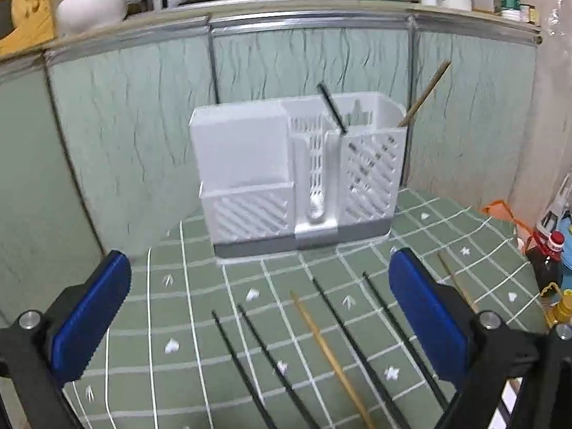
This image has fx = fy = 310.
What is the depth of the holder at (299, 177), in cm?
36.3
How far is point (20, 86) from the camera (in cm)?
57.0
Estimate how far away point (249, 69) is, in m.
0.659
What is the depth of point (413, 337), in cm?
25.8
